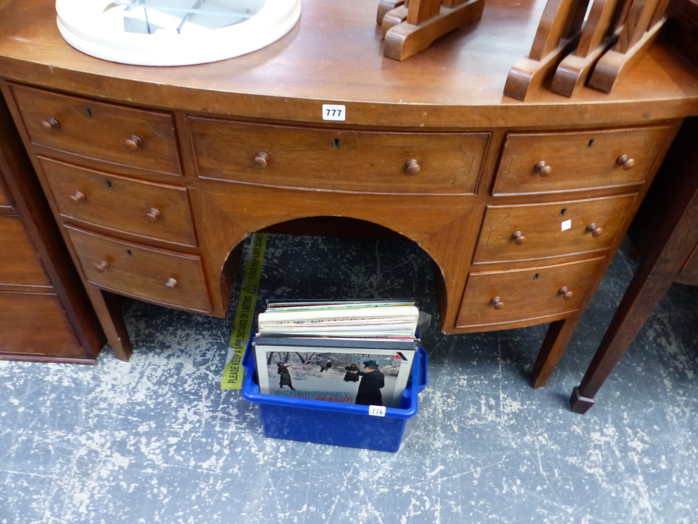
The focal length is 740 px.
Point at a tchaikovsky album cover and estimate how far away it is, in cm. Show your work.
Location: (334, 370)
Edges: (257, 364), (408, 374)
Apparent size = √((408 − 257)² + (374 − 364)²) = 151 px
Actual size ≈ 30.8 cm
Depth = focal length × actual size ÷ apparent size = 740 × 30.8 ÷ 151 = 150.9 cm
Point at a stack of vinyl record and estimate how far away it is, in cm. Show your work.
Location: (336, 349)
Edges: (255, 350), (416, 348)
Apparent size = √((416 − 255)² + (350 − 348)²) = 161 px
Actual size ≈ 31.7 cm
Depth = focal length × actual size ÷ apparent size = 740 × 31.7 ÷ 161 = 145.7 cm
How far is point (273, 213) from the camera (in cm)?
130.1
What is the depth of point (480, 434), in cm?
160.5
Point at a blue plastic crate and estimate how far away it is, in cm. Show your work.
Location: (334, 414)
Edges: (244, 397), (415, 414)
Apparent size = √((415 − 244)² + (414 − 397)²) = 172 px
Actual size ≈ 35.6 cm
Depth = focal length × actual size ÷ apparent size = 740 × 35.6 ÷ 172 = 153.2 cm
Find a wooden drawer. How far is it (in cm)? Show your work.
Location: (339, 158)
Edges: (195, 150), (479, 165)
Apparent size = √((479 − 195)² + (165 − 150)²) = 284 px
Actual size ≈ 47.2 cm
Depth = focal length × actual size ÷ apparent size = 740 × 47.2 ÷ 284 = 123.0 cm
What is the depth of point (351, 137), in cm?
118.9
